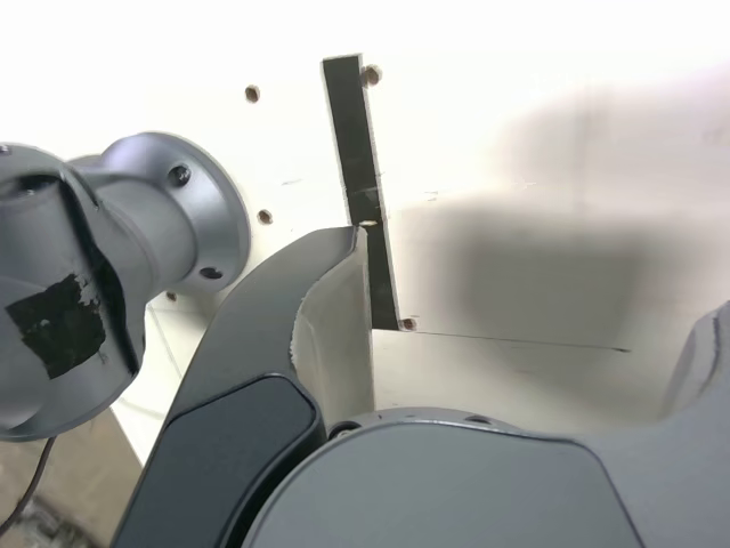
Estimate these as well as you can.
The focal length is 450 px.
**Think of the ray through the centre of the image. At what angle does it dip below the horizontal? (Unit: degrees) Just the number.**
55

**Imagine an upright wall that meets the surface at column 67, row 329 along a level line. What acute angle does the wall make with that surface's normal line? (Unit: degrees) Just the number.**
88

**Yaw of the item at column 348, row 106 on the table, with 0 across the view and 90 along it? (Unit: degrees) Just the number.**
79

